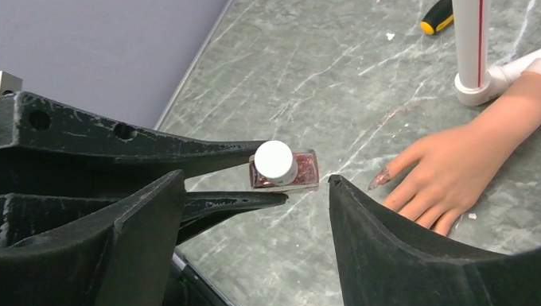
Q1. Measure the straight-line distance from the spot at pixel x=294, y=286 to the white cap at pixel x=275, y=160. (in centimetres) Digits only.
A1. 35.3

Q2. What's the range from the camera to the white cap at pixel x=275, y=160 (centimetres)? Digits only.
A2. 13.9

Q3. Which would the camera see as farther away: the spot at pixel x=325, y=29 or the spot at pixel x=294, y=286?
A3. spot at pixel x=325, y=29

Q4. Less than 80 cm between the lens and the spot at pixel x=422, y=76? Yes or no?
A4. yes

